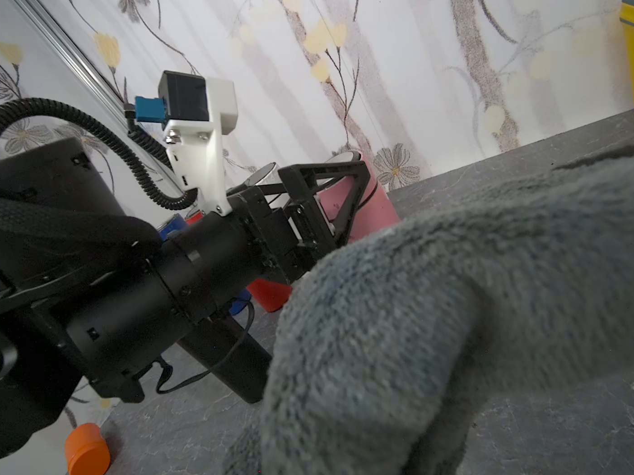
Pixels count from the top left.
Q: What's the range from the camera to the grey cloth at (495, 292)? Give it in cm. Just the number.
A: 5.3
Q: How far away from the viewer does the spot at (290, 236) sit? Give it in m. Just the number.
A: 0.189
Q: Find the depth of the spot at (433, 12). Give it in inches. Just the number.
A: 18.4
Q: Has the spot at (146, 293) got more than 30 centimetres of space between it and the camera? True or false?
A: False.
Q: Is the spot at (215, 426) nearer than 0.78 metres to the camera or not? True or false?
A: True.
